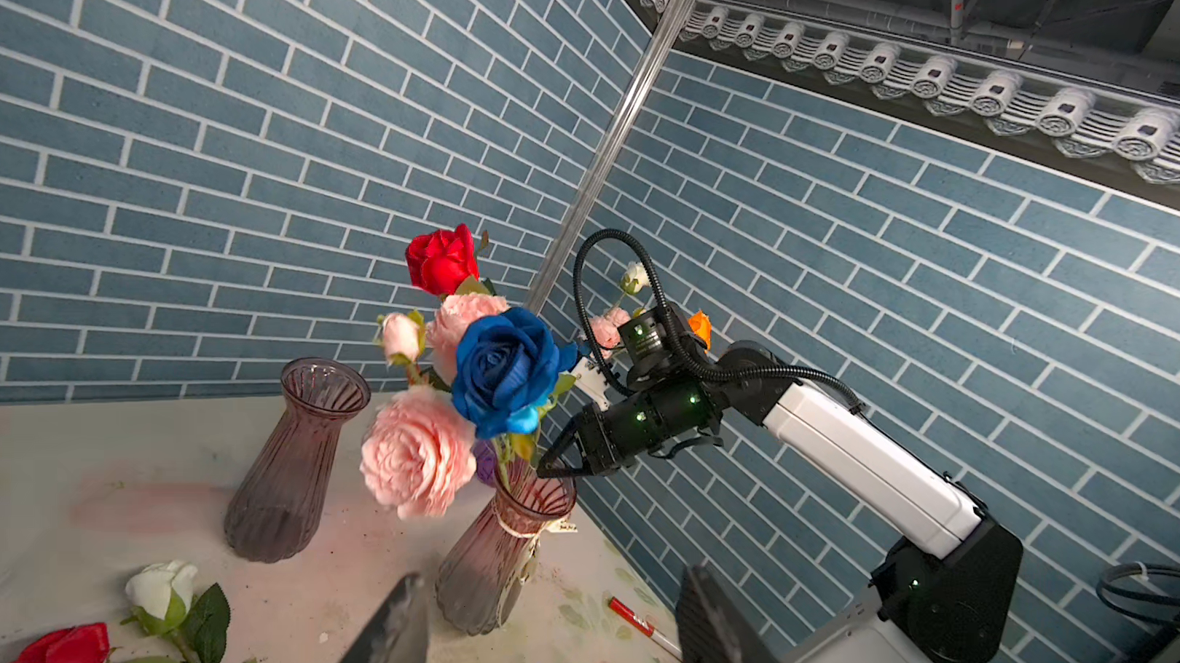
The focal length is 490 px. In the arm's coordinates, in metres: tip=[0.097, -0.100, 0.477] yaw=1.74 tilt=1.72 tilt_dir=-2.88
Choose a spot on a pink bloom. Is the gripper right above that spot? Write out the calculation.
Pink bloom: pixel (417, 450)
Going straight down, the gripper lands: below the picture
Gap right in the picture ≈ -0.028 m
Gap up in the picture ≈ 0.188 m
Picture right, in the arm's axes = (cos(yaw), sin(yaw)) = (cos(1.74), sin(1.74)) = (-0.168, 0.986)
Picture up, in the arm's axes = (-sin(yaw), cos(yaw)) = (-0.986, -0.168)
Move = gap right * picture right + gap up * picture up = -0.028 * (-0.168, 0.986) + 0.188 * (-0.986, -0.168) = (-0.181, -0.059) m
Goal = tip + move = (0.097, -0.100) + (-0.181, -0.059) = (-0.084, -0.159) m
Distance to move = sqrt((-0.181)^2 + (-0.059)^2) = 0.190 m
Lined up (within 0.02 m)? 0.190 >= 0.02, so no
